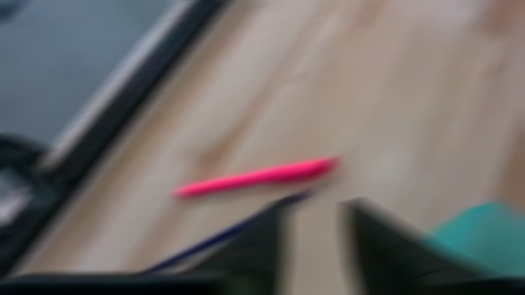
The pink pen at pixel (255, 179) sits 6 inches from the gripper's fingertips.
